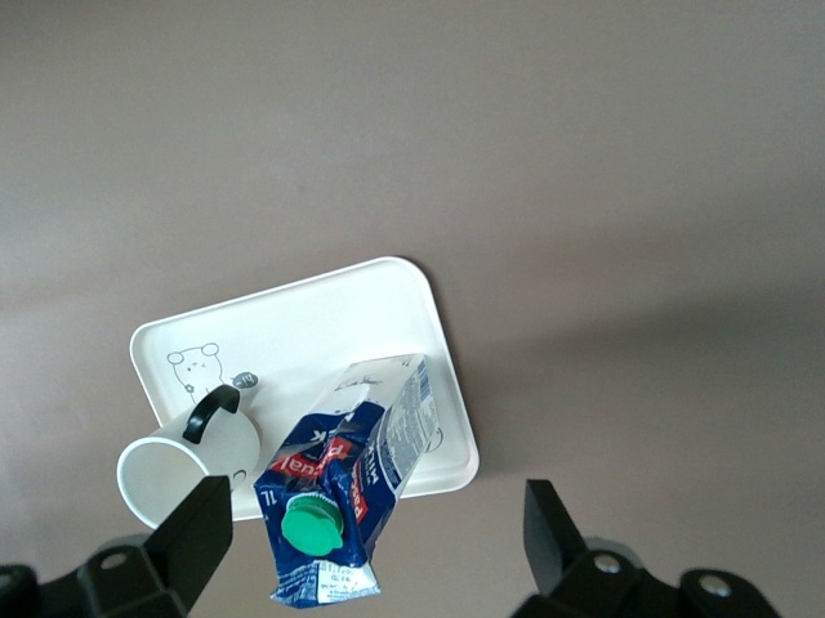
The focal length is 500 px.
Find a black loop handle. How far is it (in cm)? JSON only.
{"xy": [224, 398], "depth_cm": 43.1}
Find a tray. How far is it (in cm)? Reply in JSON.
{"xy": [279, 341], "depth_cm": 45.5}
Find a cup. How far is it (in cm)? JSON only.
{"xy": [213, 440], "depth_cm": 42.5}
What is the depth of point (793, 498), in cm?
39.9
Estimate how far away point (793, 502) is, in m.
0.400
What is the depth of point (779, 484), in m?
0.398
